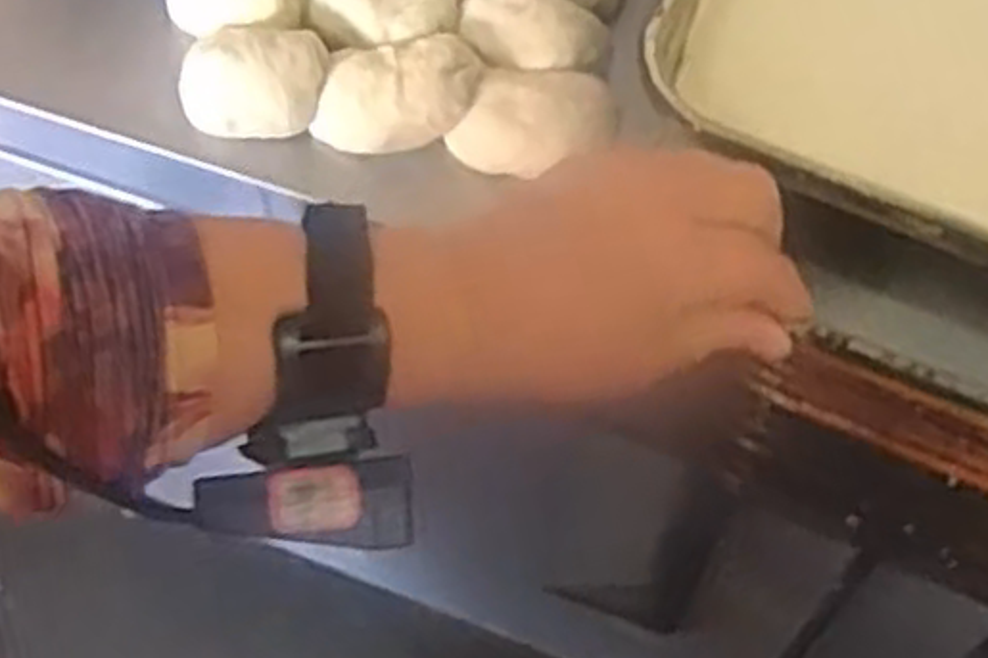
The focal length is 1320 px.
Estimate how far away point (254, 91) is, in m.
0.664
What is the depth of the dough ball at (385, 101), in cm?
67.3
